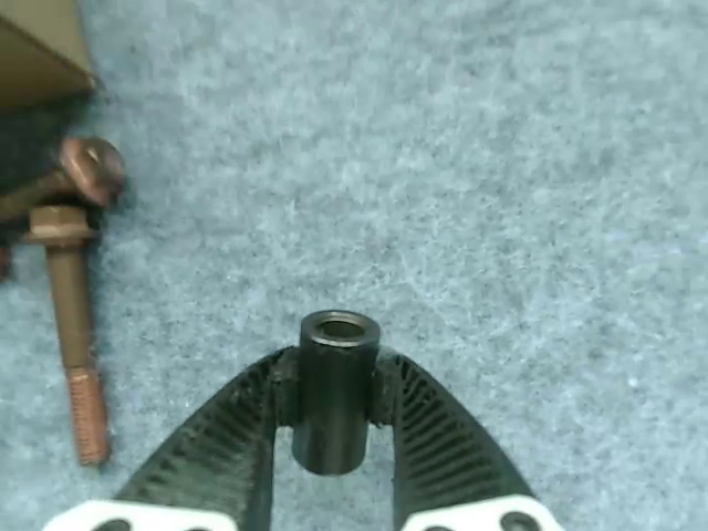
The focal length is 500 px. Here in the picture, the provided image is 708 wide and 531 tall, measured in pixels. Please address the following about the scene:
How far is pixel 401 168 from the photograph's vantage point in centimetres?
14.7

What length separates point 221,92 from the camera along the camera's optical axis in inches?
5.87

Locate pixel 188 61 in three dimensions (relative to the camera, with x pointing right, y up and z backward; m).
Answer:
(-0.053, 0.061, -0.150)

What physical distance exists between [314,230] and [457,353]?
5.6 centimetres

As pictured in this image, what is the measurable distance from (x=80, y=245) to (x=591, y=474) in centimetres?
16.2

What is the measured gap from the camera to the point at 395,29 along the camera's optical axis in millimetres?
147

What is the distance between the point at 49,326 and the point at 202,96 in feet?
0.277

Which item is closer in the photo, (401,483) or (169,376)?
(401,483)

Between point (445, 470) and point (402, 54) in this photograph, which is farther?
point (402, 54)

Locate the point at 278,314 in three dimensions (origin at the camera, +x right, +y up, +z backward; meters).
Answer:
(-0.027, -0.015, -0.149)

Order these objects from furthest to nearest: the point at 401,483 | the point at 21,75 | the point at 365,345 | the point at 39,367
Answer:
the point at 39,367
the point at 21,75
the point at 365,345
the point at 401,483

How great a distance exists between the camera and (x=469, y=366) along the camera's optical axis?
147 millimetres

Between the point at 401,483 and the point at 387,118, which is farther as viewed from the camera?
the point at 387,118

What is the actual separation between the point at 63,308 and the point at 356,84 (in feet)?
0.348

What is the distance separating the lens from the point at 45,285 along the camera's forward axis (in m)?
0.153

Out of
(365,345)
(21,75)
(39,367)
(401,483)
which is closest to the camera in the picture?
(401,483)

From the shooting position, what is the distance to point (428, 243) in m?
0.147

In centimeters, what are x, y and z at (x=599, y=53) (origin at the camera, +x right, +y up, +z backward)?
(6.7, 6.1, -14.4)

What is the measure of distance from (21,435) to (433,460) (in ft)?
0.446

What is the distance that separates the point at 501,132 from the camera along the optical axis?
146mm

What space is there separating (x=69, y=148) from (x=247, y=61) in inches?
2.18

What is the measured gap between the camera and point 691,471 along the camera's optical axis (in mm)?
143

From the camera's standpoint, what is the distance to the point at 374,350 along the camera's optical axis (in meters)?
0.113
